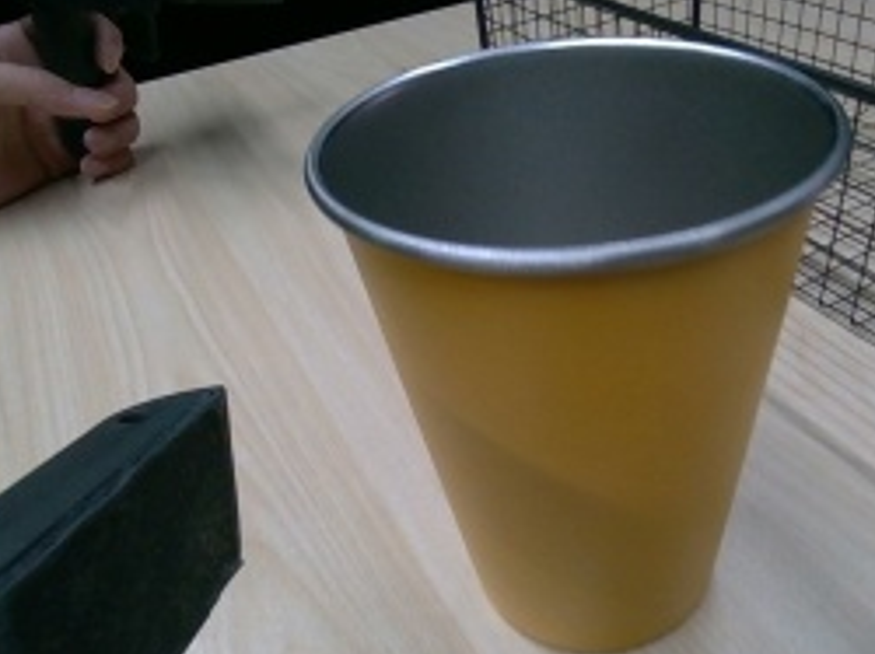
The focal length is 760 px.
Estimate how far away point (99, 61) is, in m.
0.370
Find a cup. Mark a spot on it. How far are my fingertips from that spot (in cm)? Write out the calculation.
Where the fingertips would meet: at (587, 400), depth ≈ 11.2 cm
Cup: at (568, 187), depth ≈ 16.9 cm
Ahead = object depth - fingertip depth = 16.9 - 11.2 = 5.7 cm
Right of the fingertips ≈ 0.0 cm
Down from the fingertips ≈ -4.4 cm
Straight-line distance = √(ahead² + right² + down²) = √(5.7² + 0.0² + (-4.4)²) = 7.2 cm
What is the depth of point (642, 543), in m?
0.140
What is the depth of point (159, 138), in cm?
44.1
